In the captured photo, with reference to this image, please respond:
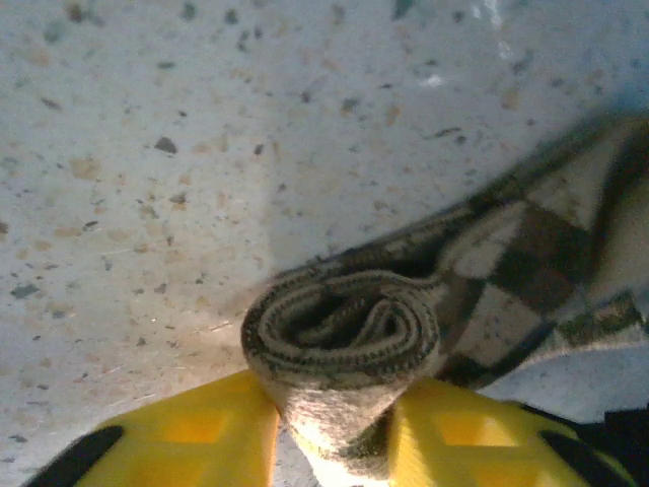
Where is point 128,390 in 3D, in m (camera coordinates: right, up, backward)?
(-0.044, -0.033, -0.088)

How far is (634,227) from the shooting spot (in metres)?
0.091

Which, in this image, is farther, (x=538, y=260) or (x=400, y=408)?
(x=538, y=260)

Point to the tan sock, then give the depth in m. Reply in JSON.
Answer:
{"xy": [340, 330], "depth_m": 0.079}

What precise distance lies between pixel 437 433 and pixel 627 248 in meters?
0.069

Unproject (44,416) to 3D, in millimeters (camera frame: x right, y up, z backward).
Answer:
(-61, -38, -85)

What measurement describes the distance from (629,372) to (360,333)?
233mm

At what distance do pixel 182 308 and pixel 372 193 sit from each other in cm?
4.4

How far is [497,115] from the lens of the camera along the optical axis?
0.075m

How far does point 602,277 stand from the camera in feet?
0.331

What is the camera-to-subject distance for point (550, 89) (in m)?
0.075

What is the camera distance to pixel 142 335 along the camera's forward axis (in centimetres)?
7.9

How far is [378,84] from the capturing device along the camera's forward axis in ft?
0.206

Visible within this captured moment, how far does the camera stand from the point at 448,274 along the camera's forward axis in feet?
0.295

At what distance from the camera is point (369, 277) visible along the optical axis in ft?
0.274

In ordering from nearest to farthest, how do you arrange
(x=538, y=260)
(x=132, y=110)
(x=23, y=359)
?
(x=132, y=110), (x=23, y=359), (x=538, y=260)

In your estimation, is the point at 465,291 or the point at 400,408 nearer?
the point at 400,408

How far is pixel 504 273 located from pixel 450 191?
2.7 centimetres
